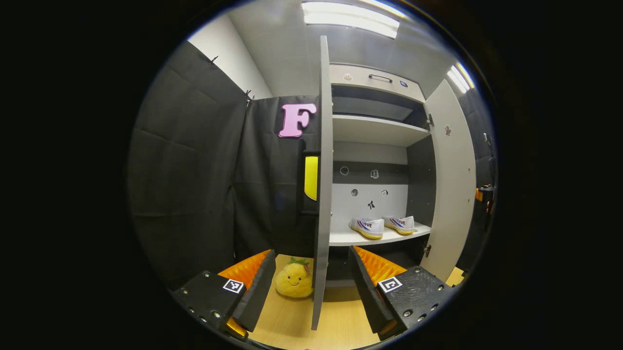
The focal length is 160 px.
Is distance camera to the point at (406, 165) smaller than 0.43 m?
No
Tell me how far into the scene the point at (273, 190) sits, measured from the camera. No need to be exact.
1.10 m
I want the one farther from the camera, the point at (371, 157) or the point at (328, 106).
The point at (371, 157)
